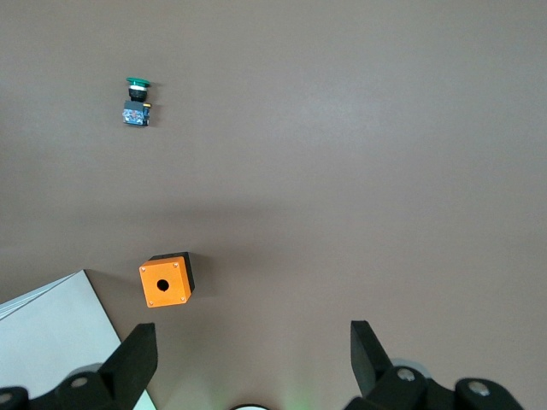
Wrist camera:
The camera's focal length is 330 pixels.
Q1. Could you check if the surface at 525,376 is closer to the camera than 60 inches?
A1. yes

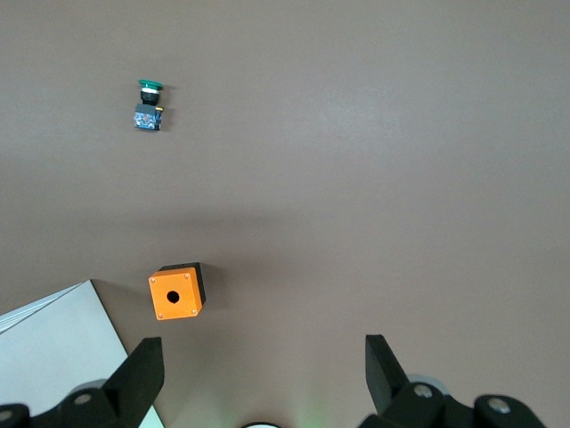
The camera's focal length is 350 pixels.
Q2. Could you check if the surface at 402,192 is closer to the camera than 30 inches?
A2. yes

